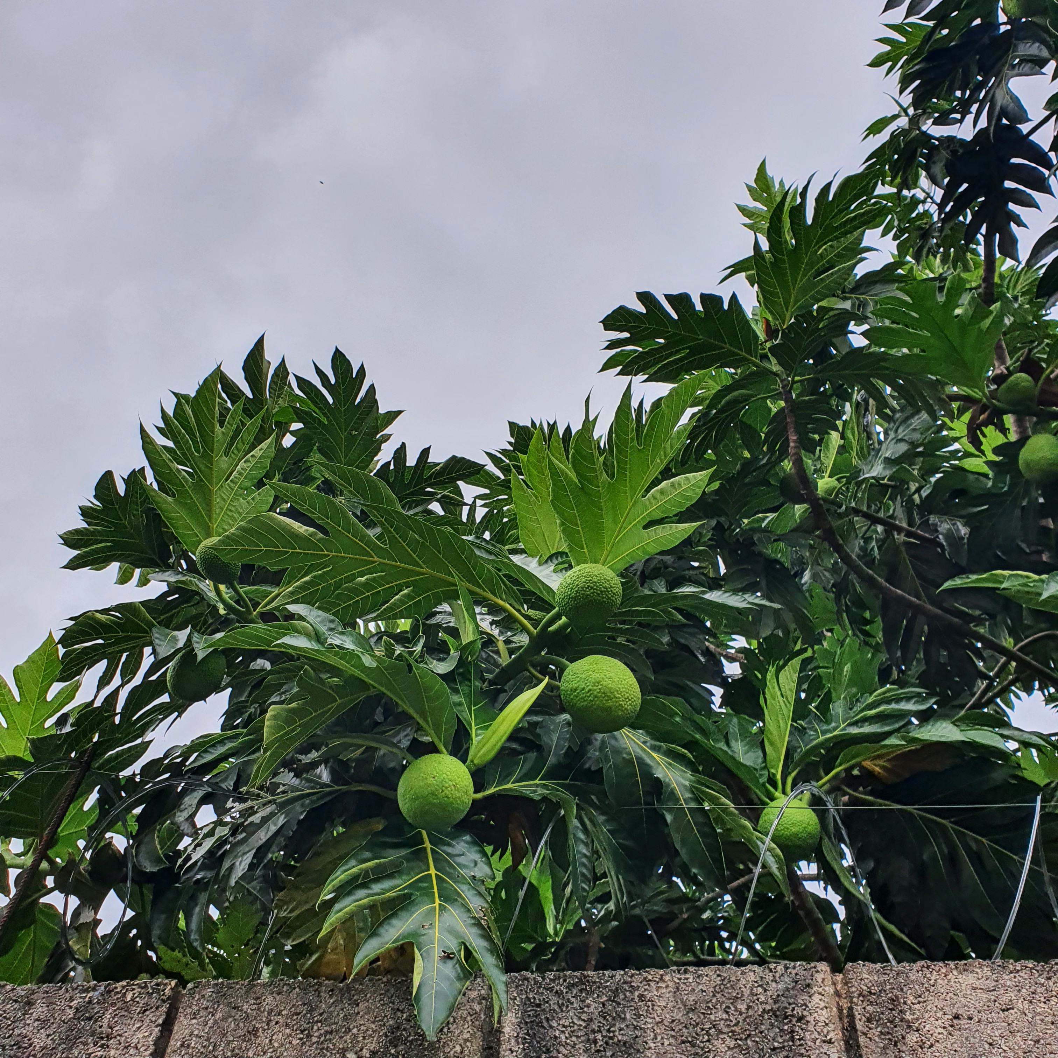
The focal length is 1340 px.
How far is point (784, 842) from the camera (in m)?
2.087
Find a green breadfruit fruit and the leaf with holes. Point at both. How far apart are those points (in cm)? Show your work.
Green breadfruit fruit: pixel (600, 693), depth ~ 184.5 cm
Leaf with holes: pixel (424, 913), depth ~ 174.9 cm
Gap in the image plane ~ 36.0 cm
Depth gap = 184.5 - 174.9 = 9.6 cm
Total distance = sqrt(gap in the image plane**2 + depth gap**2) = sqrt(36.0**2 + 9.6**2) = 37.3 cm
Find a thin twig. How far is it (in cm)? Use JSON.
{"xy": [889, 524], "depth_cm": 280.8}
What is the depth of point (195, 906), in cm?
220.3
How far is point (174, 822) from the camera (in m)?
2.310
